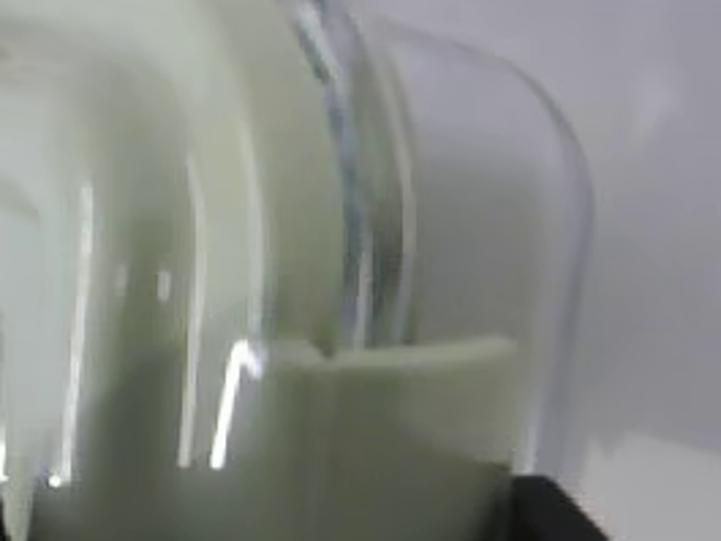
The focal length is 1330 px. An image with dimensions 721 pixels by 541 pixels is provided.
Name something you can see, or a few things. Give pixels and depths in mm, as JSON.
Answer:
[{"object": "lunch box", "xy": [69, 232], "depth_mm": 105}]

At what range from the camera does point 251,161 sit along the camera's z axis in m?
0.096

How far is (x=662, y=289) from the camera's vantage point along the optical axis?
0.479 ft

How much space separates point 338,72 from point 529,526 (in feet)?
0.129

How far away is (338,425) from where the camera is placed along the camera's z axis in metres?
0.097

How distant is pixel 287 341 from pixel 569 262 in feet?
0.217

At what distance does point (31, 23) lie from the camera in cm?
11.5

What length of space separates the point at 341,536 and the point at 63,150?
37 millimetres

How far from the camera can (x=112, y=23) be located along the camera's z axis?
107mm

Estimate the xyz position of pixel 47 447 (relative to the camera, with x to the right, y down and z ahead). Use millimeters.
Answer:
(-26, 15, 110)

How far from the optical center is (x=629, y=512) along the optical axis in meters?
0.151

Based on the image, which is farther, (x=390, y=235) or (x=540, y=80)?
(x=540, y=80)

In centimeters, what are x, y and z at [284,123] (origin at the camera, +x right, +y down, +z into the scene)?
(-0.6, -1.1, 9.6)

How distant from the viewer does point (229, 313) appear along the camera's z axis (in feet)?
0.320

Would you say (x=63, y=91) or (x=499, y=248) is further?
(x=499, y=248)

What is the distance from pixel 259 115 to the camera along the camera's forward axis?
9.6cm
